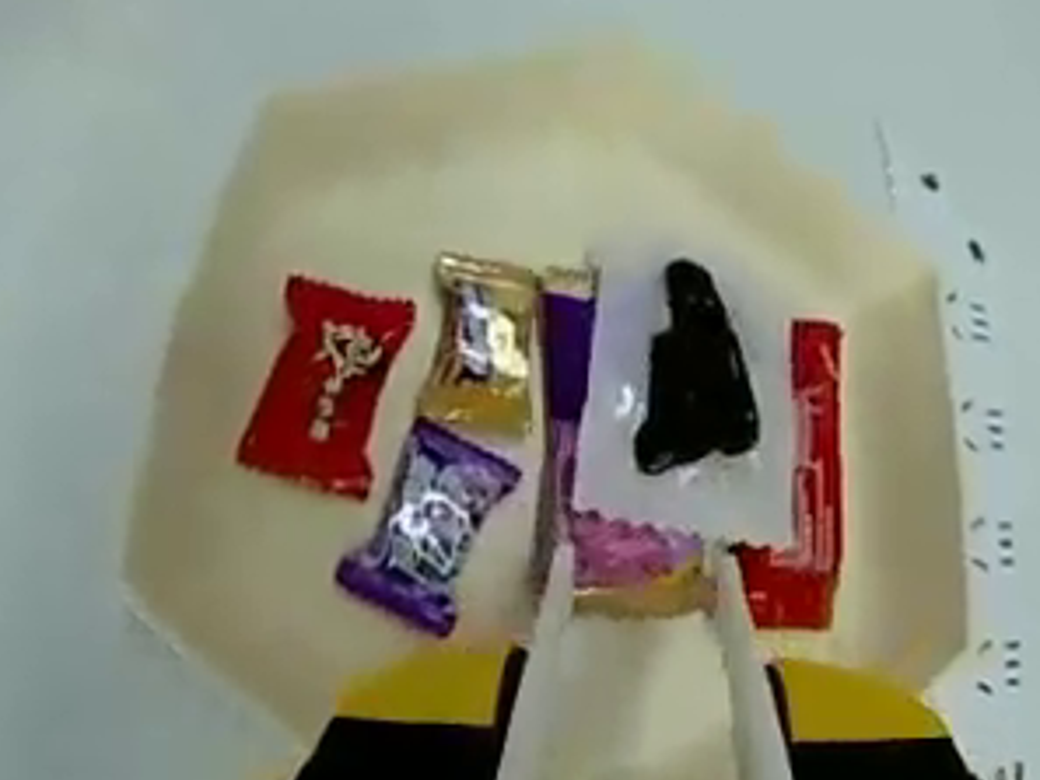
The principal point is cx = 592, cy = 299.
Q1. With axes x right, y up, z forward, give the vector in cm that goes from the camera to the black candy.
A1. (1.2, -1.0, 17.3)

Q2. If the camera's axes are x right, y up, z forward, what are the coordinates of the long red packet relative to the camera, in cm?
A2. (4.9, -3.9, 18.6)

